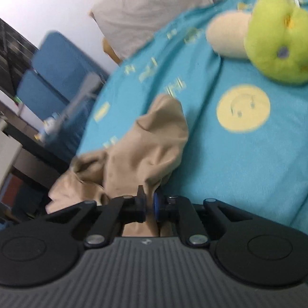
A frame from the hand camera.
The z-distance from the camera to the tan garment at 151,151 is 14.4cm.
The surface at 241,115 appears at a camera distance of 17.4cm.
The z-distance from the camera to the surface at 234,128 is 17.3cm.
